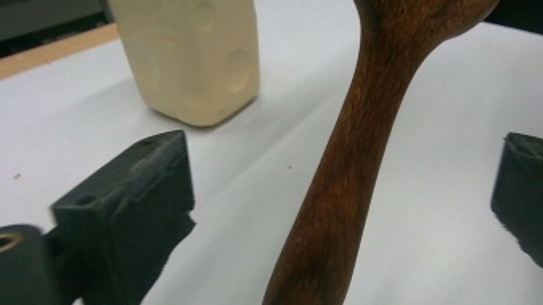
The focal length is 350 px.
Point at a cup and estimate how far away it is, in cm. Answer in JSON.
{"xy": [183, 13], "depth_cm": 21.5}
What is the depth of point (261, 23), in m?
0.457
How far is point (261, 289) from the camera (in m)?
0.183
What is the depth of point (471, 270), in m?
0.197
